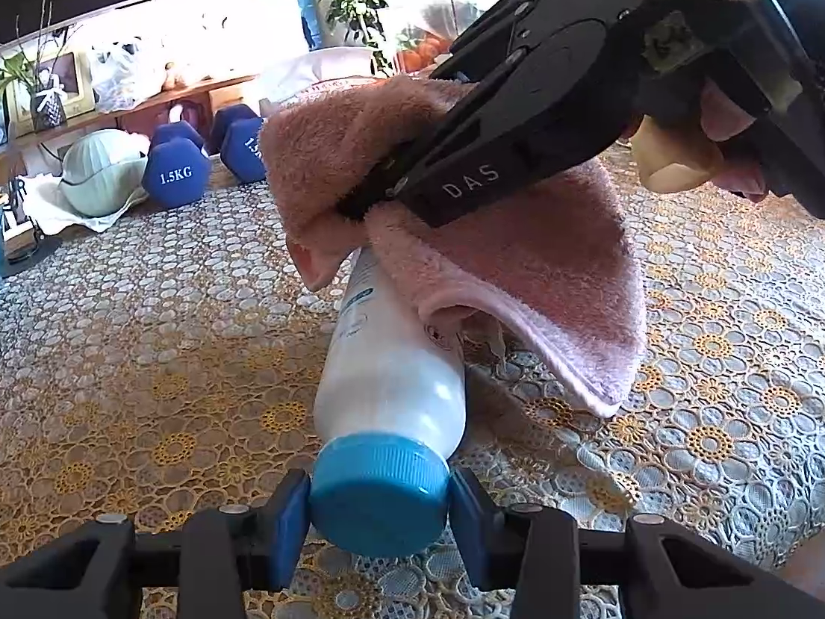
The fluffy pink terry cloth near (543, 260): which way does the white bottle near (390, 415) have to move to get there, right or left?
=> right
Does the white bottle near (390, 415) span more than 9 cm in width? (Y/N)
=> N
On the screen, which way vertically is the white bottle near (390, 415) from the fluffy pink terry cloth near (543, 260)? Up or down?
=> down
